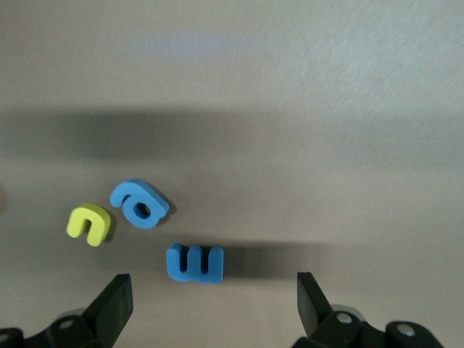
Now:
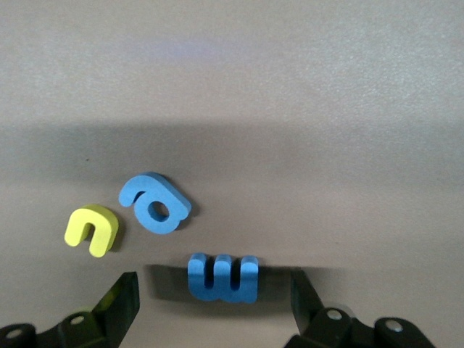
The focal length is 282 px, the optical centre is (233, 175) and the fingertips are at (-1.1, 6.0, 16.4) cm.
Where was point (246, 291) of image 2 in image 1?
[213, 274]
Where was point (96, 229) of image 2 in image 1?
[93, 224]
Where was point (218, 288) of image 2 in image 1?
[191, 271]
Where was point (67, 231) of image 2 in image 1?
[69, 225]
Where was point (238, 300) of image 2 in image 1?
[207, 282]
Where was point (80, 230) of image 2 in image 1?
[80, 224]
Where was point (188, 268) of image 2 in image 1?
[167, 256]
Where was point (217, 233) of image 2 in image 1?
[190, 227]
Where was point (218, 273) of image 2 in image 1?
[190, 260]
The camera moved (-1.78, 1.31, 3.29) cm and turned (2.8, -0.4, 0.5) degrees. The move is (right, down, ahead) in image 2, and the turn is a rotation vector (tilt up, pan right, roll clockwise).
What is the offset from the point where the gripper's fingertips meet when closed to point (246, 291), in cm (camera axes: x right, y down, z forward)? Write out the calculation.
Match in image 1: (213, 274)
Lens distortion: small
Without the rotation = (213, 274) rotated by (-2.8, 0.4, -0.5) degrees = (216, 290)
Disparity in x = 216 - 246 = -30 px
Pixels from centre = 216 - 233 = -17 px
Depth = (focal length * move right - pixels from centre * move ahead) / disparity = (282 * (-1.78) - (-17) * 3.29) / (-30) = (-501.96 - (-55.93)) / (-30) = -446.03 / (-30) = 14.9 cm
Right of the camera = (x - centre x) * depth / focal length = (246 - 233) * 14.9 / 282 = 0.7 cm
Down from the camera = (y - centre y) * depth / focal length = (291 - 175) * 14.9 / 282 = 6.1 cm
Offset = (right, down, depth) - fingertips = (0.7, 6.1, 14.9) - (-1.1, 6.0, 16.4) = (1.8, 0.1, -1.5) cm
Would closing now pinch that exact spot? yes
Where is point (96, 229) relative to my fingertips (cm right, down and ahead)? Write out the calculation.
Match in image 1: (93, 224)
Lens distortion: small, but there's too little parallax to triangulate reliably
Depth by eye ≈ 14.4 cm
Right of the camera = (x - centre x) * depth / focal length = (96 - 233) * 14.4 / 282 = -7.0 cm
Down from the camera = (y - centre y) * depth / focal length = (229 - 175) * 14.4 / 282 = 2.8 cm
Offset = (right, down, depth) - fingertips = (-7.0, 2.8, 14.4) - (-1.1, 6.0, 16.4) = (-5.9, -3.2, -2.0) cm
Would closing now pinch that exact spot? no
